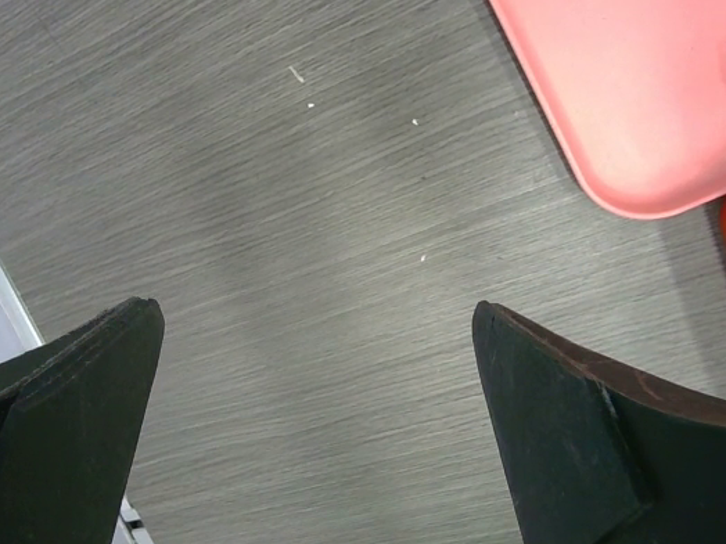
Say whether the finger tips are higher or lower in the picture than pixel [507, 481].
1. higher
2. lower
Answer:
1
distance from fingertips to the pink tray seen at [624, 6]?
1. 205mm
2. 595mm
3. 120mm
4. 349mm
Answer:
1
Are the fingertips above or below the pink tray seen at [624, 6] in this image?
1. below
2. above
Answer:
1
